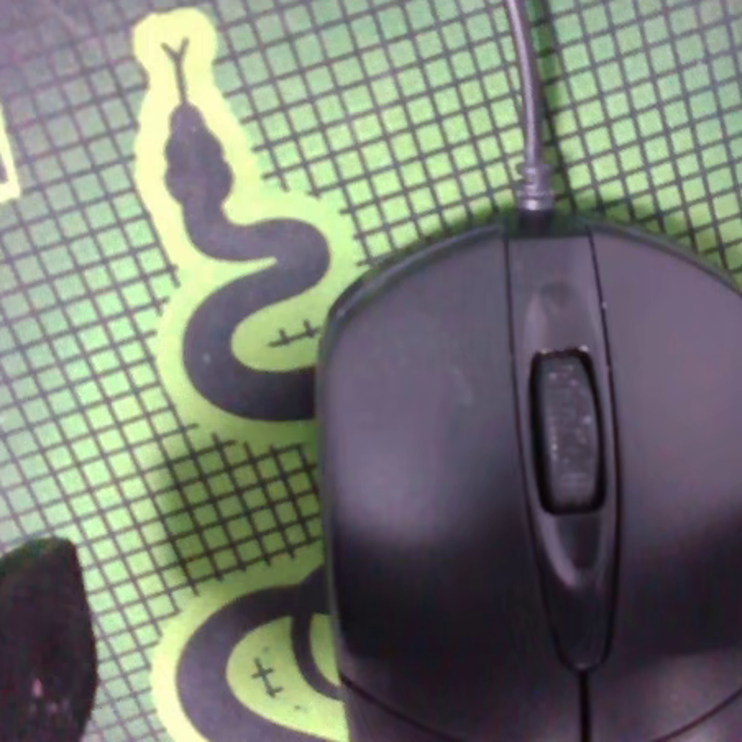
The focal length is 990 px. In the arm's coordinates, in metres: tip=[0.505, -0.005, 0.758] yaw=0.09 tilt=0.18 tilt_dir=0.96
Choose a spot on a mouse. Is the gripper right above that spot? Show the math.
Mouse: at (557, 524)
Spot straight below the gripper: (492, 596)
Error right in the image ~ 0.007 m
Error up in the image ~ 0.010 m
Image right, in the arm's axes = (cos(yaw), sin(yaw)) = (cos(0.09), sin(0.09)) = (0.996, 0.090)
Image up, in the arm's axes = (-sin(yaw), cos(yaw)) = (-0.090, 0.996)
Move = error right * image right + error up * image up = 0.007 * (0.996, 0.090) + 0.010 * (-0.090, 0.996) = (0.006, 0.011) m
Goal = tip + move = (0.505, -0.005) + (0.006, 0.011) = (0.511, 0.006) m
Distance to move = sqrt(0.006**2 + 0.011**2) = 0.013 m
Lined up (within 0.02 m)? 0.013 < 0.02, so yes
